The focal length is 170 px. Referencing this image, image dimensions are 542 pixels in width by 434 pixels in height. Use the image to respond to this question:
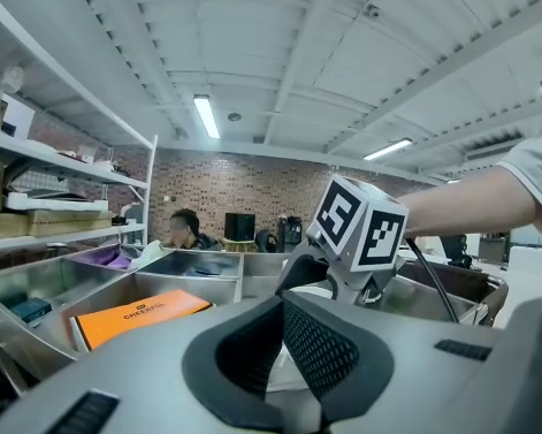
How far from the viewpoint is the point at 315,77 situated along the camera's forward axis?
1.699 m

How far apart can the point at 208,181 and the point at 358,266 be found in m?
3.403

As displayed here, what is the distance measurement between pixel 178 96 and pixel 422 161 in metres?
5.459

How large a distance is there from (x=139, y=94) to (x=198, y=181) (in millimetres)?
1777

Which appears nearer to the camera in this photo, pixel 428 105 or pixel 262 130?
pixel 428 105

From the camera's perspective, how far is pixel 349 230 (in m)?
0.148

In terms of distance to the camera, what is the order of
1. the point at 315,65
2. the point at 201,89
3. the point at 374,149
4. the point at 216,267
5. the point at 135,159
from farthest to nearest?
the point at 374,149 → the point at 135,159 → the point at 201,89 → the point at 315,65 → the point at 216,267

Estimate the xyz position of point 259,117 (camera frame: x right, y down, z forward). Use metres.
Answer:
(-0.212, -1.714, 2.732)

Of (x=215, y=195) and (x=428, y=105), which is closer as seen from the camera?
(x=428, y=105)

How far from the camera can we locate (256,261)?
52.5 cm

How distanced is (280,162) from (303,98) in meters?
1.505

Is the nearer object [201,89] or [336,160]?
[201,89]

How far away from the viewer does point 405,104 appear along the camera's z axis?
159.1 cm

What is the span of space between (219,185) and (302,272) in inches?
127.81

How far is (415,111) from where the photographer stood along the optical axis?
1859 millimetres

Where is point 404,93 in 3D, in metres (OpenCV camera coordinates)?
(1.666, -1.536, 1.515)

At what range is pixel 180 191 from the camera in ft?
10.131

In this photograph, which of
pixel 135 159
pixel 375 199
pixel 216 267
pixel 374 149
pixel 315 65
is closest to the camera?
pixel 375 199

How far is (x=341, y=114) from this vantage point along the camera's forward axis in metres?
2.432

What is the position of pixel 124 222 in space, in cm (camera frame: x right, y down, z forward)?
(-127.0, 6.4, 126.6)

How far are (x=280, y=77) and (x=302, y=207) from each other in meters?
2.431

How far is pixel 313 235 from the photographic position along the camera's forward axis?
7.97 inches

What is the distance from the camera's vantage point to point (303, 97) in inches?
83.20
